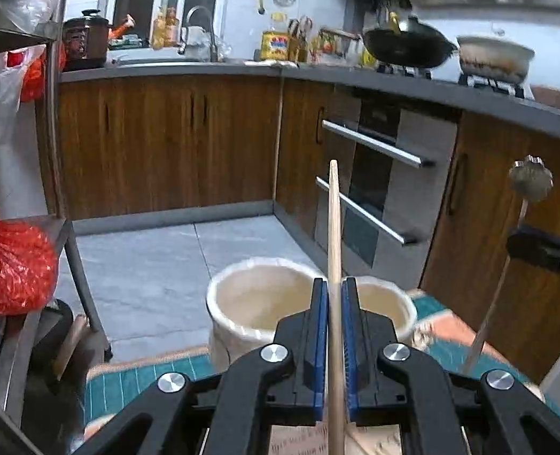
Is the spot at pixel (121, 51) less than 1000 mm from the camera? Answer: no
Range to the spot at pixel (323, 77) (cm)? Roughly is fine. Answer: 107 cm
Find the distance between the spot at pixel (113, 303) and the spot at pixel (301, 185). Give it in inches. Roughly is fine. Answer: 36 in
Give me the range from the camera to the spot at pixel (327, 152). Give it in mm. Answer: 1156 mm
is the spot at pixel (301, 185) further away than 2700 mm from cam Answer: no
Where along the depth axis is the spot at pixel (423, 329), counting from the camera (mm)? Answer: 354 mm
